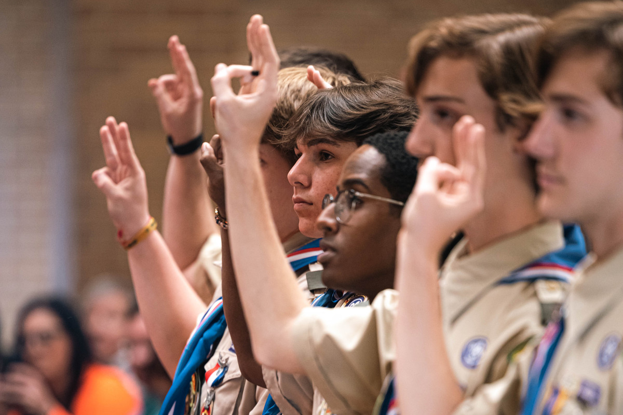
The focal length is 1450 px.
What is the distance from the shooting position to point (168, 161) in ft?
34.3

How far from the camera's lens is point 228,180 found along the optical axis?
8.31ft

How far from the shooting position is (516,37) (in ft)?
7.21

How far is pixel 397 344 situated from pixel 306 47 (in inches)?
149

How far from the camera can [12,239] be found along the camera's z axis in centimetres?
1130

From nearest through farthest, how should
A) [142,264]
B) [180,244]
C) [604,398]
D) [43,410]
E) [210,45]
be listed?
1. [604,398]
2. [142,264]
3. [180,244]
4. [43,410]
5. [210,45]

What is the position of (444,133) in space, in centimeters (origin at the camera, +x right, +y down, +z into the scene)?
(21, -11, 225)

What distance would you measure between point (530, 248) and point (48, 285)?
30.3 feet

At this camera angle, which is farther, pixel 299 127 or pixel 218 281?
pixel 218 281

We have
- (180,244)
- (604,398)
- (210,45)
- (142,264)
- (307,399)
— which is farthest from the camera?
(210,45)

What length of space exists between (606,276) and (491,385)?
0.75ft

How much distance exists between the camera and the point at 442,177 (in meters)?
2.02

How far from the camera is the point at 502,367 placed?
2.04 meters

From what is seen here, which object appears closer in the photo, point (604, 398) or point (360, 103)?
point (604, 398)

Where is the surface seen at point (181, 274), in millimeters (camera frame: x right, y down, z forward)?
(-412, 214, 4613)

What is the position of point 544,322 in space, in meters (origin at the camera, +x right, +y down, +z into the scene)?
(0.33, 0.17, 2.07)

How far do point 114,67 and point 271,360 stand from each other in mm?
8500

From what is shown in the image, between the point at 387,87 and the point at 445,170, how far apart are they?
4.60 feet

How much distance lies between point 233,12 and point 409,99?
24.5 ft

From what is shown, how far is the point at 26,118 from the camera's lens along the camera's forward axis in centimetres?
1148

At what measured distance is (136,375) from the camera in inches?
340

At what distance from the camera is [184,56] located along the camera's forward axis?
4879 millimetres

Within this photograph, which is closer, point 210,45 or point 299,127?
point 299,127
